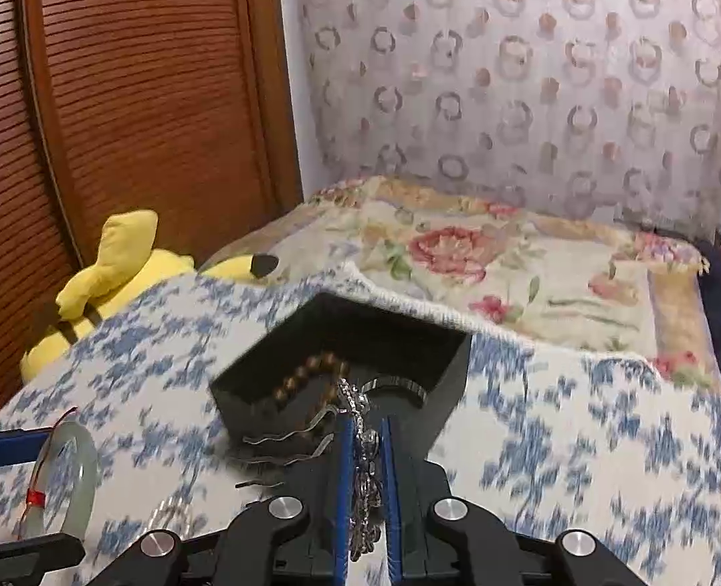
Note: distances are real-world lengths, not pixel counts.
[request] Could you work out the distance between point 277,200 and point 515,154?
[reply] around 1.18 metres
[request] From this vantage point, how far off is point 49,96?
[reply] around 0.62 metres
[request] Camera-wise, point 286,321 or point 277,200, which is closer?
[reply] point 286,321
[request] is point 158,90 closer than 0.6 metres to the camera
[reply] no
[request] In this picture, how far from the camera is point 515,154?
[reply] around 1.85 metres
[request] which of point 556,223 and point 704,227 does the camera see from farther away
[reply] point 704,227
[request] I'd like to know the distance between point 556,223 and point 158,90.
[reply] around 1.23 metres
[request] Let me check the distance from point 49,96 to point 704,227.
[reply] around 2.50 metres
